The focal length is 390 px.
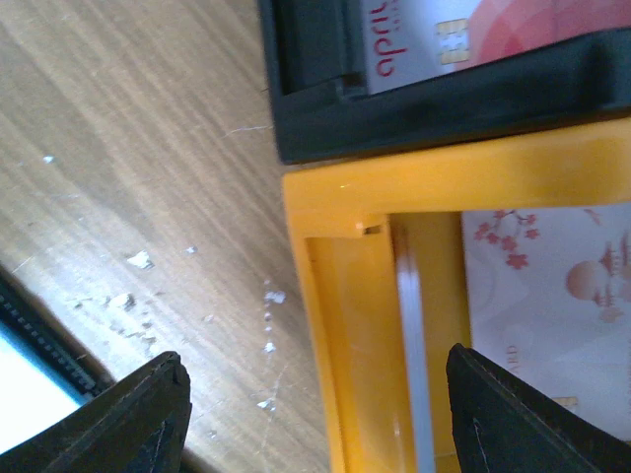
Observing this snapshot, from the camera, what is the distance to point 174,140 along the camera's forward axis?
11.8 centimetres

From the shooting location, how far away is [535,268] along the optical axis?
0.368 feet

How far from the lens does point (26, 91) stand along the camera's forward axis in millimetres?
113

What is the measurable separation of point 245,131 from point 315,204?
52mm

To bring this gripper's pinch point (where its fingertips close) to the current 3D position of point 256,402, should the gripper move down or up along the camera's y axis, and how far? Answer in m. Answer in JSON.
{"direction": "down", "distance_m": 0.025}

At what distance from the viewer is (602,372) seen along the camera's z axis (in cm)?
12.0

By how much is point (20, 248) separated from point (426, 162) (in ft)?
0.417

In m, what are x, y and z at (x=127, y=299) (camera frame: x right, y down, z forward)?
(-0.062, 0.020, 0.125)

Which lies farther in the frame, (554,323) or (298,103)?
(554,323)

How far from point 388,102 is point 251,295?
8.4 centimetres

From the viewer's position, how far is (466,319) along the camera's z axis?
12.3 cm

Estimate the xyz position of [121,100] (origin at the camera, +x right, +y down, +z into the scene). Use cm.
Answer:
(-5.9, -4.1, 11.5)

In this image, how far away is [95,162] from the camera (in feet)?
0.385

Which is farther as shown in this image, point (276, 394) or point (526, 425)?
point (276, 394)

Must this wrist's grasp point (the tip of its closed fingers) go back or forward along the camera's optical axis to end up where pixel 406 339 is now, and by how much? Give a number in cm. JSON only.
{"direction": "back", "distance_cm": 2.0}

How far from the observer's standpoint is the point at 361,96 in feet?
0.229

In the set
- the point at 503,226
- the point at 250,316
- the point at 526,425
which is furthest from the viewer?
the point at 250,316

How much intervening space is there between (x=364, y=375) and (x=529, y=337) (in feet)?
0.210

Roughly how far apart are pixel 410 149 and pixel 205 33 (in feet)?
0.271

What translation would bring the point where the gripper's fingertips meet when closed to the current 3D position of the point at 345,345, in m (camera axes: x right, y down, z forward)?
(0.006, -0.008, -0.007)

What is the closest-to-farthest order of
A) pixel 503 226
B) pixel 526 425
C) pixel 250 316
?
1. pixel 526 425
2. pixel 503 226
3. pixel 250 316

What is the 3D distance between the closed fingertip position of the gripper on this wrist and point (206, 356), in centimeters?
5.2

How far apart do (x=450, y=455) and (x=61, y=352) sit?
13.5 centimetres

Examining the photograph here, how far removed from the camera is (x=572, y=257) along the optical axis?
110 mm

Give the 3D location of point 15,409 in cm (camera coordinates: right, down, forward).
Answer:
(-9.4, 5.4, 11.9)

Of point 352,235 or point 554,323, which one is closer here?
point 352,235

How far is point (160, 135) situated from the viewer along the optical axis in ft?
0.384
